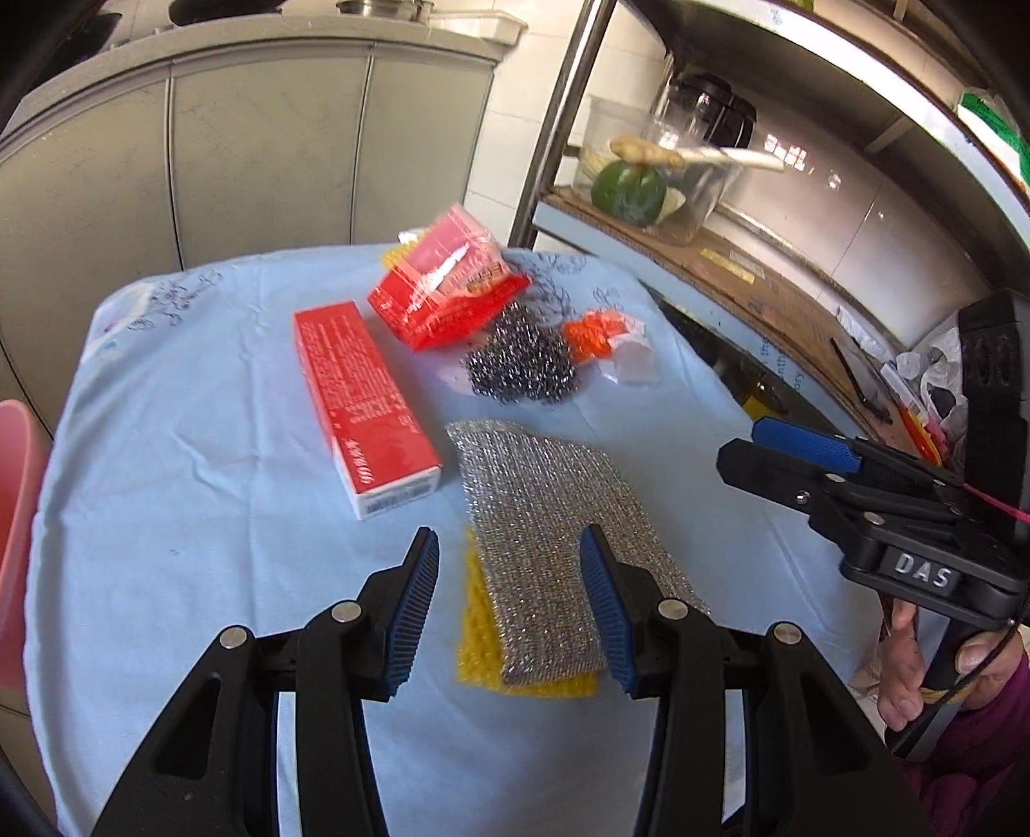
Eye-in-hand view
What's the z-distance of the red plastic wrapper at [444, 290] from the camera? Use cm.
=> 22.9 centimetres
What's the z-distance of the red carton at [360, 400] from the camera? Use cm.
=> 18.4 centimetres
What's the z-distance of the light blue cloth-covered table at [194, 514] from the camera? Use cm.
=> 14.3 centimetres
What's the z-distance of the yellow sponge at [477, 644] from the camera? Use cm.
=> 13.8 centimetres
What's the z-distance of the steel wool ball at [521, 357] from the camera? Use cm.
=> 22.3 centimetres
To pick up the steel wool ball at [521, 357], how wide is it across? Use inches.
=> 2.4 inches
